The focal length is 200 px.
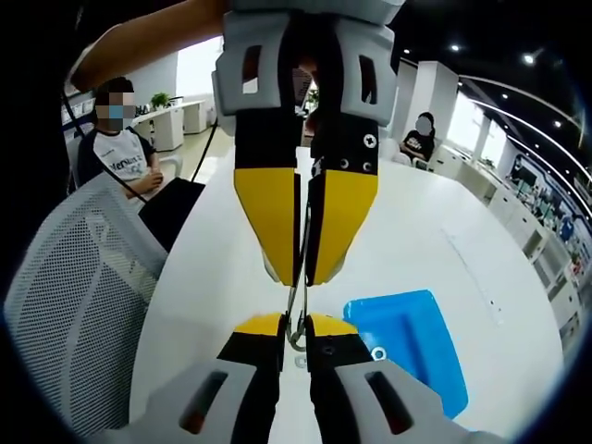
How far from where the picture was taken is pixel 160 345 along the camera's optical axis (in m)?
0.149

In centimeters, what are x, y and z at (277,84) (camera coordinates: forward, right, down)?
(6.0, -0.8, -5.4)

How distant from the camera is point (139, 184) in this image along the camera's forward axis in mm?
589

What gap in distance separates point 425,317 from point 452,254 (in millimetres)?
238

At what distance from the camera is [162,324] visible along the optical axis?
16.9 cm

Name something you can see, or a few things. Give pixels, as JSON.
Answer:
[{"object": "tweezers", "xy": [298, 272]}]

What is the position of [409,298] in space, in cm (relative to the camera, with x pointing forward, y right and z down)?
(19.3, 13.1, 8.5)

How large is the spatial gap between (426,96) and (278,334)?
4.607m

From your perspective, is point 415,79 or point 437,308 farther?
point 415,79

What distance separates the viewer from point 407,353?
174 millimetres

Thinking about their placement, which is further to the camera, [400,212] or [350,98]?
[400,212]

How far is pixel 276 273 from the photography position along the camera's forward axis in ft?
0.254

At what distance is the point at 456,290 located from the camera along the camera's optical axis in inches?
10.04

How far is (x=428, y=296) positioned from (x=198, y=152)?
3194 mm

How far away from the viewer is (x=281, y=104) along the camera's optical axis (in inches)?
2.43

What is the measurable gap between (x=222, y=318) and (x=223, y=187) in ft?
0.997

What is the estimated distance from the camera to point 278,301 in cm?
22.7

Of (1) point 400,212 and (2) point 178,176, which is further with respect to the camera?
(2) point 178,176
